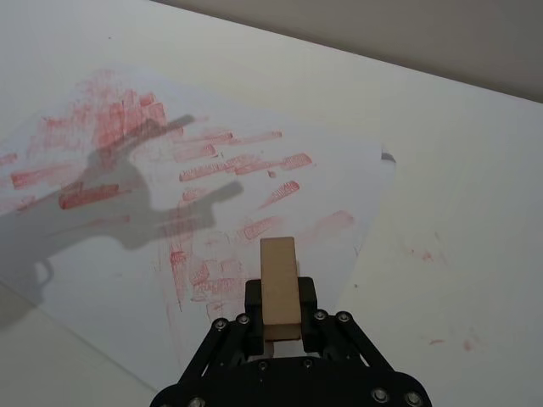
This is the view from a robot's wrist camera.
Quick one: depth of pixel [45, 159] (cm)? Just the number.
27
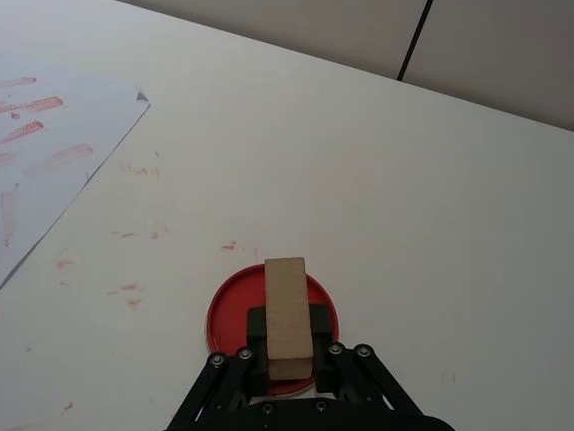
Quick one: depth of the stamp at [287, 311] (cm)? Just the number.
16
